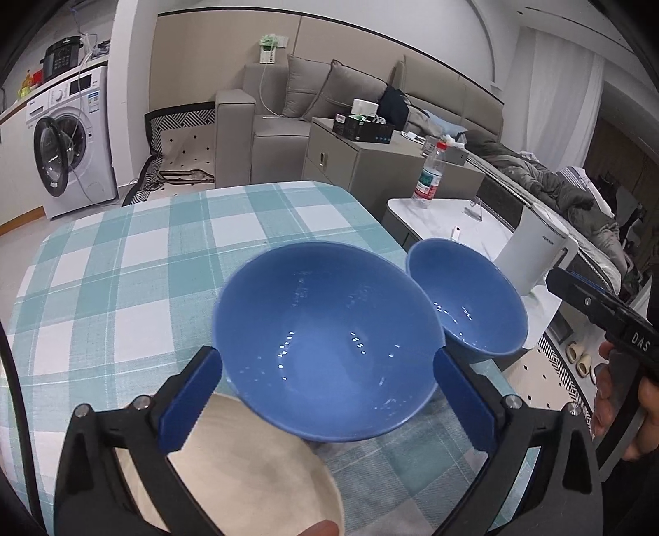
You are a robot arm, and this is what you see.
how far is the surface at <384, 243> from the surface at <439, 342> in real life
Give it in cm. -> As the crow flies, the surface at <439, 342> to the surface at <384, 243> is 26.3 centimetres.
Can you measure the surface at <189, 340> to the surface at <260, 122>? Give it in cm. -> A string stretched from the surface at <189, 340> to the surface at <260, 122> would measure 137.8 centimetres.
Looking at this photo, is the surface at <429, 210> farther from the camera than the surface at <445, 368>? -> yes
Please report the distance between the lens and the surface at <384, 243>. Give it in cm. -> The photo places the surface at <384, 243> at a depth of 41.5 centimetres.
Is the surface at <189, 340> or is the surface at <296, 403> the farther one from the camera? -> In terms of distance to the camera, between the surface at <189, 340> and the surface at <296, 403> the larger belongs to the surface at <189, 340>.
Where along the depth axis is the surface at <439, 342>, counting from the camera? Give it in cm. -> Along the camera's viewing axis, the surface at <439, 342> is 17.3 centimetres out.
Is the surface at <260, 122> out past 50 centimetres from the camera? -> yes
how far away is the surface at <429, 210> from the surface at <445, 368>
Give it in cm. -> Between the surface at <445, 368> and the surface at <429, 210>, the distance is 77.0 centimetres.
